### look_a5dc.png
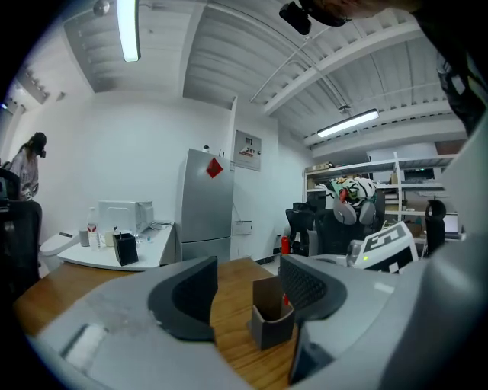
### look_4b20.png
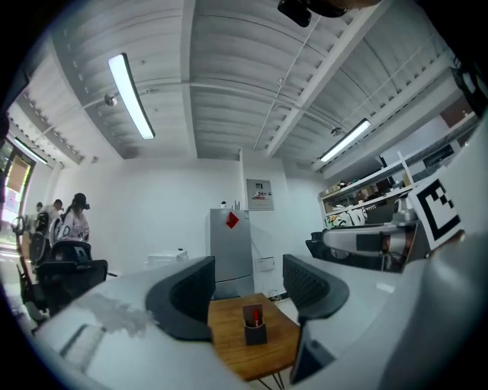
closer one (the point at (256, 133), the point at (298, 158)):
the point at (256, 133)
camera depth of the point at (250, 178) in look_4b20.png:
2.01 metres
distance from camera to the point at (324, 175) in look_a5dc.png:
2.39 metres
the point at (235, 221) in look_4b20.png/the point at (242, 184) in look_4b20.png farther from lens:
the point at (242, 184) in look_4b20.png
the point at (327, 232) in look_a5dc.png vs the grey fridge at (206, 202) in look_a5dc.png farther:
the grey fridge at (206, 202) in look_a5dc.png
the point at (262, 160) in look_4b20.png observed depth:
2.21 metres
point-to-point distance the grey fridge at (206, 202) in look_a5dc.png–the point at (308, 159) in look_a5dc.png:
2.90 metres
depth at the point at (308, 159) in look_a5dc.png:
2.81 metres
